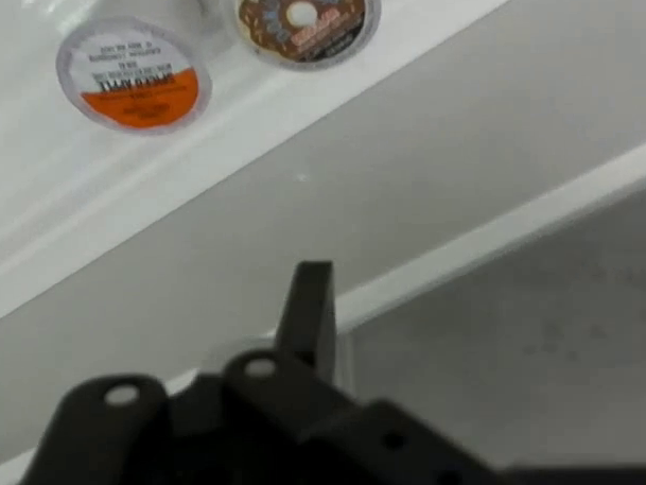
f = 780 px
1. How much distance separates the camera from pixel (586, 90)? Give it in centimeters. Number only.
27.0
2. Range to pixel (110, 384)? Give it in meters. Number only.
0.112
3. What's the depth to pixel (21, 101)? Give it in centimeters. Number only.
33.5
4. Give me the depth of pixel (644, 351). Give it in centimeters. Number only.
36.3
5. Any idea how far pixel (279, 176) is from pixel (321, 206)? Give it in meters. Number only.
0.028
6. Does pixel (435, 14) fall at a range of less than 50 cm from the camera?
yes
